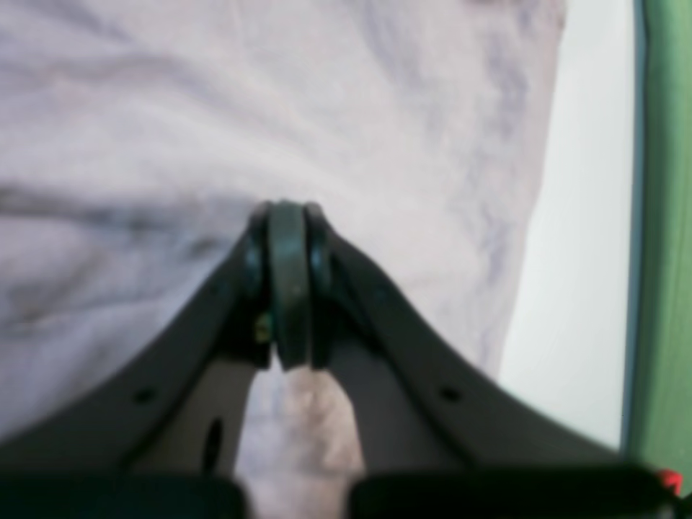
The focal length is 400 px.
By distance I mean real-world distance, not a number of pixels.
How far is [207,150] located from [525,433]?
107 millimetres

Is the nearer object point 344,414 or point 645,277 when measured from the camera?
point 344,414

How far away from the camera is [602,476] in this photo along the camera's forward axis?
42 millimetres

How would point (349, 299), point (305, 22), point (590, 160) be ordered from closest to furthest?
1. point (349, 299)
2. point (305, 22)
3. point (590, 160)

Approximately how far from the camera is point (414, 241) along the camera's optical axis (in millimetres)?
151

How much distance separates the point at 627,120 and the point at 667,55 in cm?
4.0

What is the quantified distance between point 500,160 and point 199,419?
0.148m

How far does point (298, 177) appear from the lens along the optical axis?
0.130 m

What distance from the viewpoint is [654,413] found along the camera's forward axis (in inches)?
8.47

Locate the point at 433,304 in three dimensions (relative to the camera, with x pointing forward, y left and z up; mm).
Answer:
(157, -33, -17)

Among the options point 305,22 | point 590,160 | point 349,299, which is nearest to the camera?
point 349,299

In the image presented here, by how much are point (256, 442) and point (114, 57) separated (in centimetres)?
12.6

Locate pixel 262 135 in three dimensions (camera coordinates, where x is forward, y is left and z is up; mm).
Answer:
(124, 27, 40)

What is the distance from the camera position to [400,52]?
0.470 feet

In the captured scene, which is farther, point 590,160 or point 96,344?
point 590,160

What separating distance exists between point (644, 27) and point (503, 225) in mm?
120

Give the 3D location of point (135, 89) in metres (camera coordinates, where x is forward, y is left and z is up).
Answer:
(0.108, 0.061, 0.049)

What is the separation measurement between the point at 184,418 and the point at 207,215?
0.074 m

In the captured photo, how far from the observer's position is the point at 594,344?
0.196 meters

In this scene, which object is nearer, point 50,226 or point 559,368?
point 50,226

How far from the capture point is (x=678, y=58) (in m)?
0.203

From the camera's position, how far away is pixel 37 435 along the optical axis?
47 millimetres

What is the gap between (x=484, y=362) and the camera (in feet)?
0.557
